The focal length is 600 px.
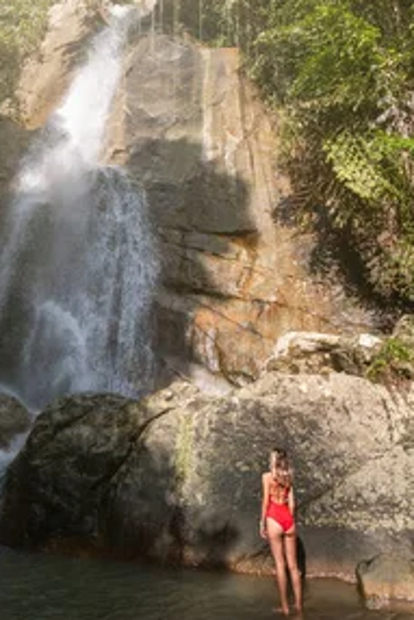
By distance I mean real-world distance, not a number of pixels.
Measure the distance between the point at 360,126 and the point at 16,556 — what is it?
38.4 feet

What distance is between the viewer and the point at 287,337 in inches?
502

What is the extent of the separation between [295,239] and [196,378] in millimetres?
5534

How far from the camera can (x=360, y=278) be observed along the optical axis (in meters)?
16.8

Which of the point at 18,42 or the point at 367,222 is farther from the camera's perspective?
the point at 18,42

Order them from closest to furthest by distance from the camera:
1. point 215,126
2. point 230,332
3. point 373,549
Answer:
point 373,549, point 230,332, point 215,126

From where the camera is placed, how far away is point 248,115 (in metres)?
22.0

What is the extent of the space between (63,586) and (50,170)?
1583cm

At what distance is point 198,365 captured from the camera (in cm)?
1623

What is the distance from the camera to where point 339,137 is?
14.6 metres

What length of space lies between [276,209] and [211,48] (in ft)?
34.5

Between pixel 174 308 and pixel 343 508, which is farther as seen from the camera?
pixel 174 308

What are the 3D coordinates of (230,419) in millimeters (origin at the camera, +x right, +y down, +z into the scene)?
(354, 1694, 10033)

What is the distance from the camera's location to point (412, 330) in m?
12.5

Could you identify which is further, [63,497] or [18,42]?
[18,42]

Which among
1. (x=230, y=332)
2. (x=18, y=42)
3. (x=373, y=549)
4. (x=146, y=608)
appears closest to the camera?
(x=146, y=608)

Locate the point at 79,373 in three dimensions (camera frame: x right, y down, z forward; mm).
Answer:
(-3335, 1567, 15608)

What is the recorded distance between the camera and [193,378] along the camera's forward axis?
1596 cm

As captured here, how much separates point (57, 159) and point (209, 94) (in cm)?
651

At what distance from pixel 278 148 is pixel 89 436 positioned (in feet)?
45.4

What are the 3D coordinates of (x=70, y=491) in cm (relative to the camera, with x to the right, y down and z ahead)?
(-224, 286, 1005)

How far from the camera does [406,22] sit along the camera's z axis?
47.5 ft

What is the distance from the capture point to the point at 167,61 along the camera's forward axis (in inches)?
954
